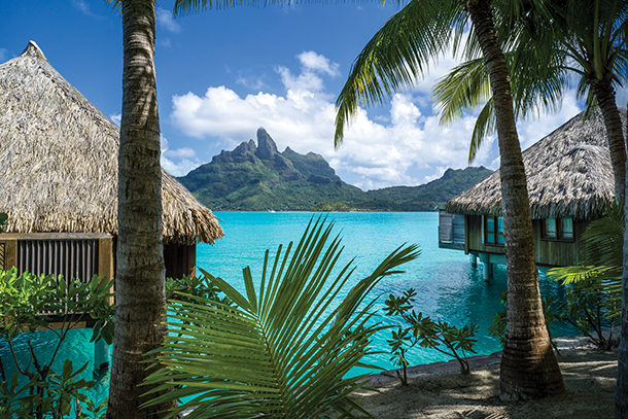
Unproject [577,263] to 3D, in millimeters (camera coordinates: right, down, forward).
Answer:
(2932, 597, 3648)

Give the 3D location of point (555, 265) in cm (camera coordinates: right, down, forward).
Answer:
(700, 161, 949)

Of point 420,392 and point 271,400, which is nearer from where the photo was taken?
point 271,400

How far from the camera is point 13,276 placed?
2219 millimetres

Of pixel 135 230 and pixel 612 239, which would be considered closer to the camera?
pixel 135 230

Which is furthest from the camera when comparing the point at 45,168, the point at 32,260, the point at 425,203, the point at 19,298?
the point at 425,203

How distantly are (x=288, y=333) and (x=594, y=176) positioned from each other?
10.9m

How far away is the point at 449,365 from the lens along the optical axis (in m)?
3.78

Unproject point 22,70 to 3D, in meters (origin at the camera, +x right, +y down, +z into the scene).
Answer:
(-5.75, -2.74, 6.45)

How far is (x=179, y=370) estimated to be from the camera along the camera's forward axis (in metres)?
0.82

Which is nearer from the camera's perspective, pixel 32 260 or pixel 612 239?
pixel 612 239

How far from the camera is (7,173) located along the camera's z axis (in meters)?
5.18

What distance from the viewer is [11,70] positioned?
21.1 feet

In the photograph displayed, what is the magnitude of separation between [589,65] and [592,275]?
3436 mm

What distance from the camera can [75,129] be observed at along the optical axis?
18.9 ft

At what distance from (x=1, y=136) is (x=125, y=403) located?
6.33 m

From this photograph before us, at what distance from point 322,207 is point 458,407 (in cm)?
7640

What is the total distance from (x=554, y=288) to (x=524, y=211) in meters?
11.9

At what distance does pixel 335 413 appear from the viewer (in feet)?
9.64

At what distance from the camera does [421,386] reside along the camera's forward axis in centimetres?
328

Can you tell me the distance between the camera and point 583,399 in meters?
2.56

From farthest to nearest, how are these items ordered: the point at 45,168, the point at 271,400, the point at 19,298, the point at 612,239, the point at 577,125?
the point at 577,125
the point at 45,168
the point at 612,239
the point at 19,298
the point at 271,400

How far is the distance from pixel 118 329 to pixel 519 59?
5406 millimetres
